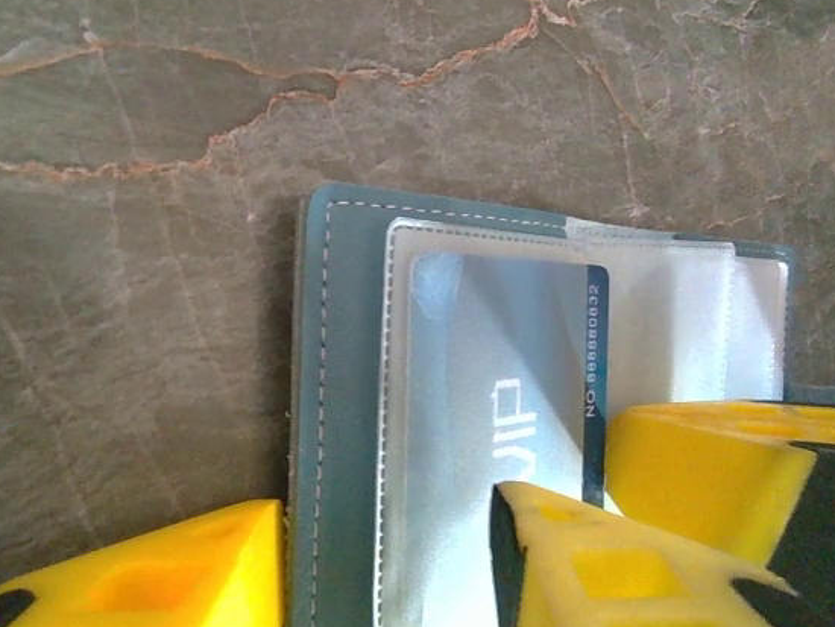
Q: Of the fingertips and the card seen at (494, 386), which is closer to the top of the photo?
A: the card seen at (494, 386)
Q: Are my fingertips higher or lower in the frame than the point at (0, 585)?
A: higher
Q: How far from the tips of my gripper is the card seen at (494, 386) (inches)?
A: roughly 1.1 inches
